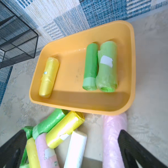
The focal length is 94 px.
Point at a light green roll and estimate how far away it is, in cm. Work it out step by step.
Location: (106, 66)
Opposite edges: (106, 41), (106, 92)
Apparent size = 92 - 41 = 51 px
Actual size: about 14.4 cm
Depth = focal length * actual size / apparent size = 94 * 14.4 / 51 = 26.5 cm
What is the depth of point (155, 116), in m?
0.22
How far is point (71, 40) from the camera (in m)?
0.36
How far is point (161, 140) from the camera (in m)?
0.20
